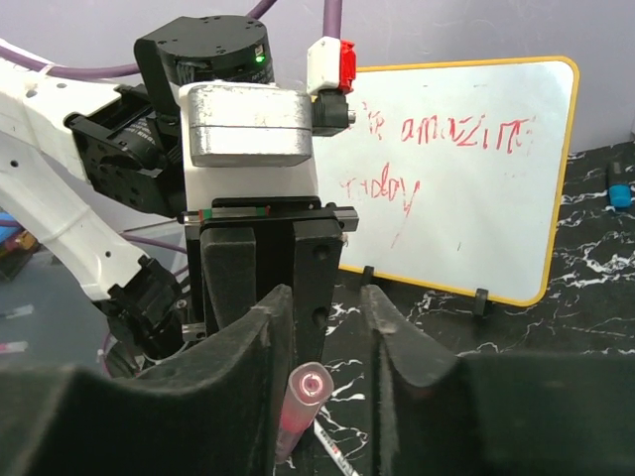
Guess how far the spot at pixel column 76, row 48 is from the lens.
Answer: 641 mm.
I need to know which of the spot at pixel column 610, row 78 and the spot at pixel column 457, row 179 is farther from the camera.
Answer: The spot at pixel column 610, row 78 is deeper.
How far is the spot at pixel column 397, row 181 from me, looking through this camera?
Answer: Approximately 557 mm.
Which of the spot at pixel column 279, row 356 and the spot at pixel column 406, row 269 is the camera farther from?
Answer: That's the spot at pixel column 406, row 269.
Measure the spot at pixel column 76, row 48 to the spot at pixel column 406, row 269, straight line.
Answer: I get 564 mm.
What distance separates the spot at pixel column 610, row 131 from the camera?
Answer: Depth: 735 mm.
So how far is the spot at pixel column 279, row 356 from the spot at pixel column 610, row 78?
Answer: Approximately 800 mm.
